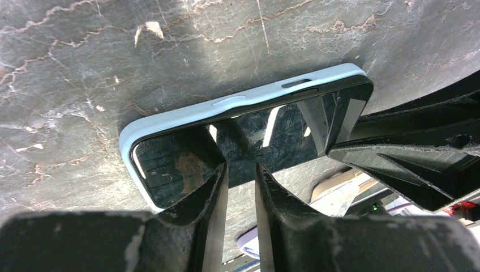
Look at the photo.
What is the distance that the fingertips are from the phone at pixel 274,124?
=> 3.3 centimetres.
